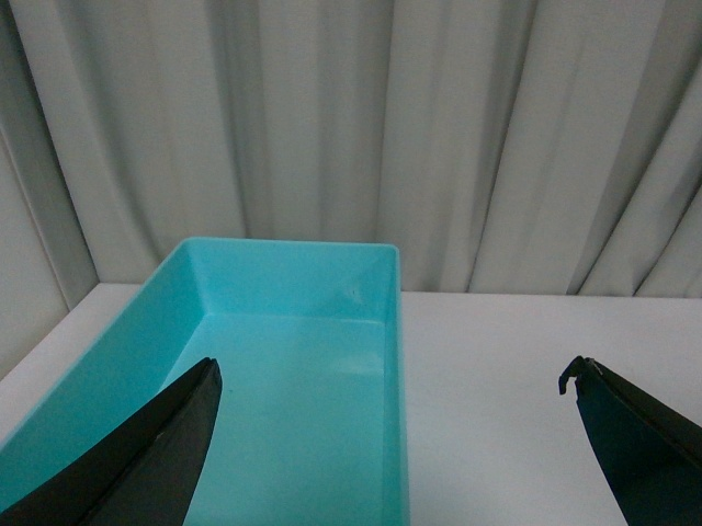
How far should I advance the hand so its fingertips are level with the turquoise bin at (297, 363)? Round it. 27 cm
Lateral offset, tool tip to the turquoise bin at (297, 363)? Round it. 6 cm to the left
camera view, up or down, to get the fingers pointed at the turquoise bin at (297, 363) Down
